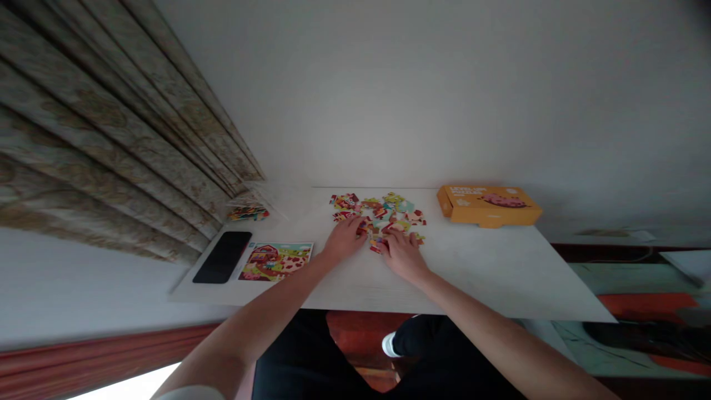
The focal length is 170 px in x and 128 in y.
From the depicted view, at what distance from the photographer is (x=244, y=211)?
533mm

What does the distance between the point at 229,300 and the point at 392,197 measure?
0.539 m

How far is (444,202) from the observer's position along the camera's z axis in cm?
52.4

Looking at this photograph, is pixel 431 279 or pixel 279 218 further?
pixel 279 218

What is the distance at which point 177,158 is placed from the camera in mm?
352

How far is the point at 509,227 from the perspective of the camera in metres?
0.483

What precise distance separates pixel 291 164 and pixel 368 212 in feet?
1.168

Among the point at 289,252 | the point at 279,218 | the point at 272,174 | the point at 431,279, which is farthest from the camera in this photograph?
the point at 272,174

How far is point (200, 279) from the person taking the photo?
400mm

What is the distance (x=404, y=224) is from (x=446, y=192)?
0.603 ft

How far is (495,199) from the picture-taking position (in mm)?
489

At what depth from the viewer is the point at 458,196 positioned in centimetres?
50.3

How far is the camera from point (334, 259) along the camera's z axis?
14.60 inches

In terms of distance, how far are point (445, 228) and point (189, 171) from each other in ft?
2.163

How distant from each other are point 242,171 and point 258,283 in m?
0.437

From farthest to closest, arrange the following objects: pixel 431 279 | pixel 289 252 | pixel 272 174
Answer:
pixel 272 174
pixel 289 252
pixel 431 279

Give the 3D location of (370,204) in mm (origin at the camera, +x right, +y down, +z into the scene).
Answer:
(59, 16, 563)

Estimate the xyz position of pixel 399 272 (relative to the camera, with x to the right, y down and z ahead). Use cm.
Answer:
(10.0, 20.3, 37.1)

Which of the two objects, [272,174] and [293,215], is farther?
[272,174]

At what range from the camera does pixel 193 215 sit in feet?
1.267

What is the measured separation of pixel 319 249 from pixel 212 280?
258mm

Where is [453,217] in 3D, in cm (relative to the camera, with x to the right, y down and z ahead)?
(28.3, 6.2, 48.3)
